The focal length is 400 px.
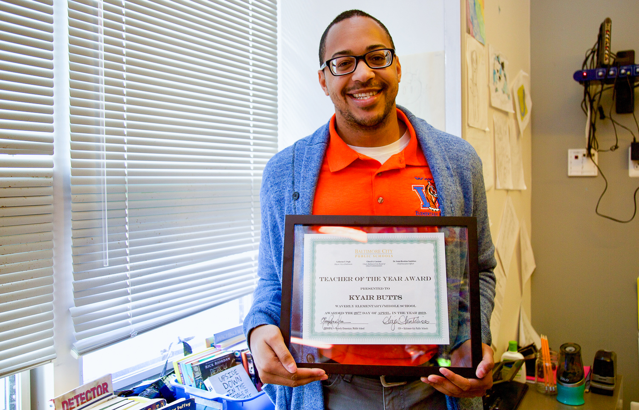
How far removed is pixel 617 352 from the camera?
2299 millimetres

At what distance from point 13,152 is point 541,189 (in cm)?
264

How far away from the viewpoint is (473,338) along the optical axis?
836 mm

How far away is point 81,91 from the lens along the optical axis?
4.02 feet

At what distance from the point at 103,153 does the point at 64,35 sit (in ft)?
1.18

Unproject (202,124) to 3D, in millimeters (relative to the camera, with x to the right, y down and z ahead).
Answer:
(-471, -322, 1619)

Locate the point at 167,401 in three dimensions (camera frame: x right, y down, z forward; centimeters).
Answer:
(-49, 64, 131)

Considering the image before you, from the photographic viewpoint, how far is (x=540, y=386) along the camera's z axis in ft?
5.73

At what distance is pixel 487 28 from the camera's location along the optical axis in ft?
5.89

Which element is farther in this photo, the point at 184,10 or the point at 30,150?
the point at 184,10

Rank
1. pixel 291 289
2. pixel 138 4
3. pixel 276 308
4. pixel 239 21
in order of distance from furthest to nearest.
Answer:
pixel 239 21 > pixel 138 4 > pixel 276 308 > pixel 291 289

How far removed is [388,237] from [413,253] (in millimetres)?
63

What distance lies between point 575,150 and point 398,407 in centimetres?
214

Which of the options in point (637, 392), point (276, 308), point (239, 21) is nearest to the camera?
point (276, 308)

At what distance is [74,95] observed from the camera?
1.21 metres

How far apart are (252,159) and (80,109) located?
0.79m

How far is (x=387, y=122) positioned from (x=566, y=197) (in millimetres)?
1868

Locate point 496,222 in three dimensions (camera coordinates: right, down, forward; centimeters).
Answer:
(82, 8, 186)

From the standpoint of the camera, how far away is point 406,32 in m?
1.72

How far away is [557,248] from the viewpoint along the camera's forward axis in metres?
2.48

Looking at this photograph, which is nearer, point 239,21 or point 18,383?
point 18,383

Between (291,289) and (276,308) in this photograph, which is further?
(276,308)

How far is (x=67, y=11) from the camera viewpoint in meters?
1.21
